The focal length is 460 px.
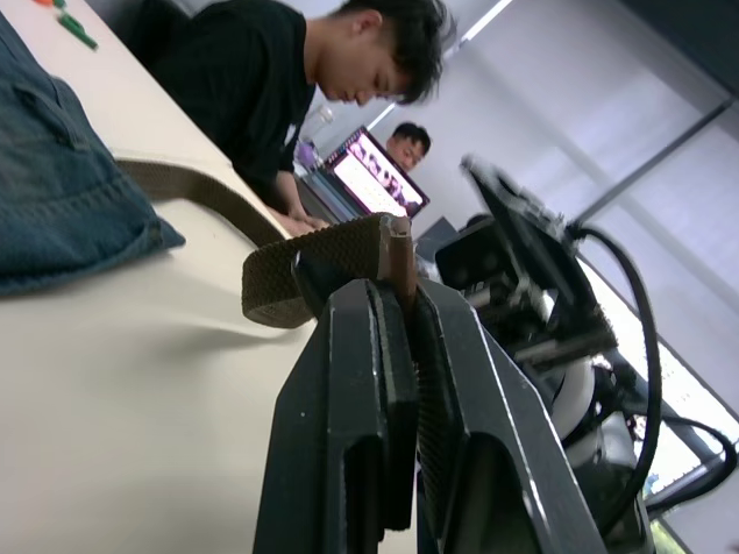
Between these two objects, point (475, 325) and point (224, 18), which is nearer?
point (475, 325)

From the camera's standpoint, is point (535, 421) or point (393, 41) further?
point (393, 41)

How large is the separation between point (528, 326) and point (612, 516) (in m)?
0.136

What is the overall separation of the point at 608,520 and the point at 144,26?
1055mm

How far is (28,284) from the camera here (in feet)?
0.606

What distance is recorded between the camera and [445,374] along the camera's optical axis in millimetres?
63

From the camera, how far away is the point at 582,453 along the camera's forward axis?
23.7 cm

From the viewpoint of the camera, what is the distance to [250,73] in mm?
904

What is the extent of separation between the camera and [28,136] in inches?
10.53

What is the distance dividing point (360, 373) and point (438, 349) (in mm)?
13

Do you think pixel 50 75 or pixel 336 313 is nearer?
pixel 336 313

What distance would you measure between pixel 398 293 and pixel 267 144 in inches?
36.48

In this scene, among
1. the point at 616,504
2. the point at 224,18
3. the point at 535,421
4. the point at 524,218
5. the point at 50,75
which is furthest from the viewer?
the point at 224,18

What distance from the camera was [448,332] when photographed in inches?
2.74

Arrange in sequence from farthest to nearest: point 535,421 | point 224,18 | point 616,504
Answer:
point 224,18 → point 616,504 → point 535,421

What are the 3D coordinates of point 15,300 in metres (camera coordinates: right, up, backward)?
(-0.149, -0.010, -0.190)

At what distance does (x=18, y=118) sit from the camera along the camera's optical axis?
0.272 m

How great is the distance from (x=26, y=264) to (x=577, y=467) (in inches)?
10.99

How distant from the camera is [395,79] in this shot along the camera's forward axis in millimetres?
958

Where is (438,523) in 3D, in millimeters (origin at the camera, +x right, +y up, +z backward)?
(10, -35, -65)

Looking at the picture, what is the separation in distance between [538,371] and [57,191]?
0.871ft

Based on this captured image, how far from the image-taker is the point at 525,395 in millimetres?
64

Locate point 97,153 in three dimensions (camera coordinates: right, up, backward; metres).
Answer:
(-0.175, 0.080, -0.291)
